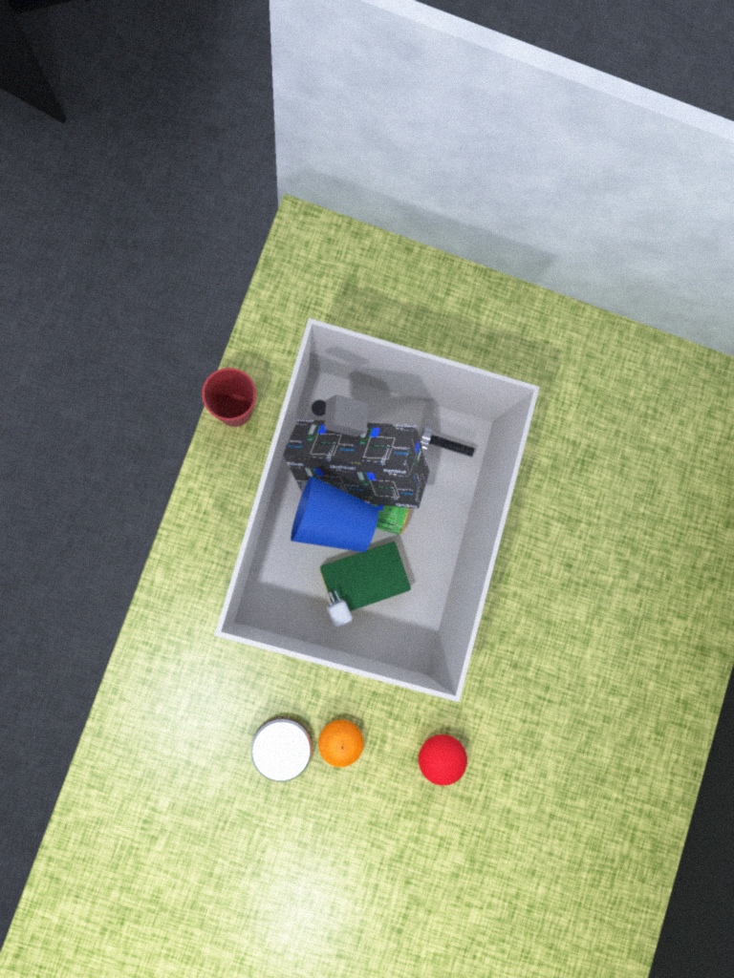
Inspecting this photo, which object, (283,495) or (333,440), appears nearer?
(333,440)

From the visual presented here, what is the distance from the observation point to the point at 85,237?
2062 millimetres

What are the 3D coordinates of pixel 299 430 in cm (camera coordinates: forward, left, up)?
(109.8, 9.0, 7.9)

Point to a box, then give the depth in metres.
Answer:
(361,461), 1.041 metres

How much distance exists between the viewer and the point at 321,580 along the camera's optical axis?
3.922 ft

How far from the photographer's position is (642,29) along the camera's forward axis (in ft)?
7.41

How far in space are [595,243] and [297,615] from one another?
0.66 m

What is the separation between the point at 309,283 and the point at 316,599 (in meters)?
0.47

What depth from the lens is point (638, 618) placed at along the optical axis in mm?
1234

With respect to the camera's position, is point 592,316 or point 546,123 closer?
point 546,123

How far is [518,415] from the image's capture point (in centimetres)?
107.6

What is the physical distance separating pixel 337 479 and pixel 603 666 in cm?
49.5

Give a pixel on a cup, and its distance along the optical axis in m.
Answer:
(229, 395), 1.211 m

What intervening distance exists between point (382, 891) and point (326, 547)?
0.49 meters

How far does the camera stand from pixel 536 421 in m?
1.25

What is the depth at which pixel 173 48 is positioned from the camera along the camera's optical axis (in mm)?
2135

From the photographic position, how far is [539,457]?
124.7cm

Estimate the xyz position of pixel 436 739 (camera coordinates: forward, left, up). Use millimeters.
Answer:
(1142, -96, -349)

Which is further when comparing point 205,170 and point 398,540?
point 205,170
